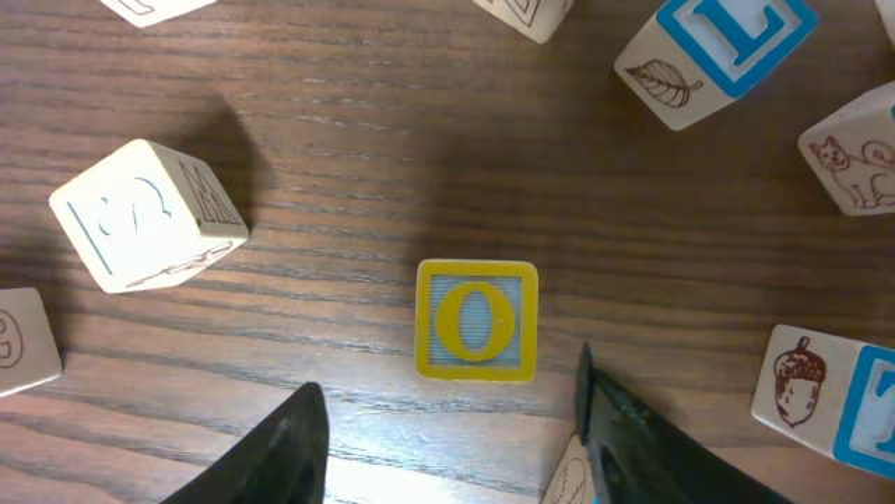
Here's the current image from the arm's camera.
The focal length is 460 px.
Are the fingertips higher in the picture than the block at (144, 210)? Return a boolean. False
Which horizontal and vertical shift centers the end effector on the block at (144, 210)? Left: 0.076 m / up: 0.033 m
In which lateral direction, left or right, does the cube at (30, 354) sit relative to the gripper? Left
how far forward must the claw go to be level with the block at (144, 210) Roughly 0.035 m
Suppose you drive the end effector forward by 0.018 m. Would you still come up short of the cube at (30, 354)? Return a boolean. True
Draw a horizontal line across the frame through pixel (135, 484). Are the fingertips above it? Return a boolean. True
